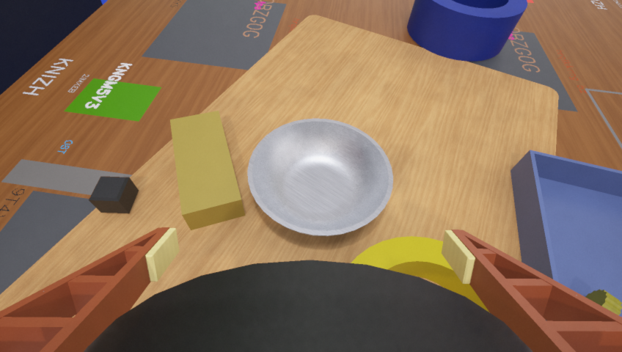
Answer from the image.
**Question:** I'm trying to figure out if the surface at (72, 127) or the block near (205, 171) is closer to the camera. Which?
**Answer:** block near (205, 171)

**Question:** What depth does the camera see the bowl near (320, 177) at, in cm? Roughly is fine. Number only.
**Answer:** 23

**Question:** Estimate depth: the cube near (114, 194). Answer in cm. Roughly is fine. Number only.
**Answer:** 20

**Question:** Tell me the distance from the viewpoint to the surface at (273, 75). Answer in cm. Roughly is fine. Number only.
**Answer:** 31

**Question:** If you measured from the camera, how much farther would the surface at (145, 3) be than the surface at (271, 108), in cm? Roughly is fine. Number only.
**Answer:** 10

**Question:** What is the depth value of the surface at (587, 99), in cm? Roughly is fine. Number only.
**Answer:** 31

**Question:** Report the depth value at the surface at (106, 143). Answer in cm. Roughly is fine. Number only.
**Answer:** 25

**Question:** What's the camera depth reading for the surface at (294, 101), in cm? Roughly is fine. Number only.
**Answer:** 29

